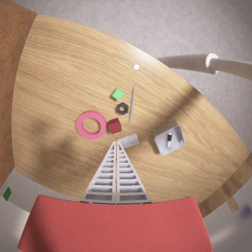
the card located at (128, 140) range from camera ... 52.3 cm.
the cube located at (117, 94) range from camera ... 40.0 cm.
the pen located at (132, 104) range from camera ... 44.2 cm.
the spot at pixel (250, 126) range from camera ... 141.9 cm.
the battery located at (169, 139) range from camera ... 51.5 cm.
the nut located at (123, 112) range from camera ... 44.9 cm.
